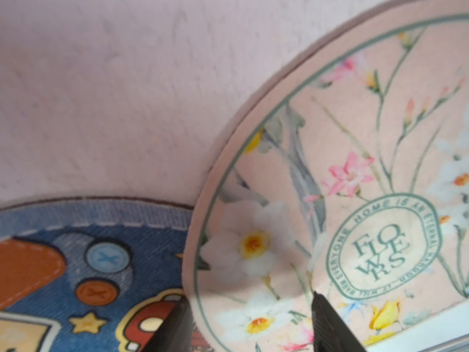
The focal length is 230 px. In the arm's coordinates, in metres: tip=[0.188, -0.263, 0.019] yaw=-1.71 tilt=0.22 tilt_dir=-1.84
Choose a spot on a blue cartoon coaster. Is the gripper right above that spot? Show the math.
Blue cartoon coaster: at (28, 269)
Where the gripper would land: (246, 297)
Error right in the image ≈ -0.070 m
Error up in the image ≈ 0.033 m
Image right, in the arm's axes = (cos(yaw), sin(yaw)) = (cos(-1.71), sin(-1.71)) = (-0.139, -0.990)
Image up, in the arm's axes = (-sin(yaw), cos(yaw)) = (0.990, -0.139)
Move = error right · image right + error up · image up = -0.070 · (-0.139, -0.990) + 0.033 · (0.990, -0.139) = (0.042, 0.065) m
New position = tip + move = (0.188, -0.263) + (0.042, 0.065) = (0.230, -0.198) m
Distance to move = √(0.042² + 0.065²) = 0.077 m
Lined up (within 0.02 m)? 0.077 ≥ 0.02, so no
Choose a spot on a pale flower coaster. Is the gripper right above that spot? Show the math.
Pale flower coaster: at (382, 177)
Where the gripper would land: (246, 297)
Error right in the image ≈ 0.053 m
Error up in the image ≈ 0.050 m
Image right, in the arm's axes = (cos(yaw), sin(yaw)) = (cos(-1.71), sin(-1.71)) = (-0.139, -0.990)
Image up, in the arm's axes = (-sin(yaw), cos(yaw)) = (0.990, -0.139)
Move = error right · image right + error up · image up = 0.053 · (-0.139, -0.990) + 0.050 · (0.990, -0.139) = (0.042, -0.059) m
New position = tip + move = (0.188, -0.263) + (0.042, -0.059) = (0.230, -0.322) m
Distance to move = √(0.042² + (-0.059)²) = 0.072 m
Lined up (within 0.02 m)? 0.072 ≥ 0.02, so no
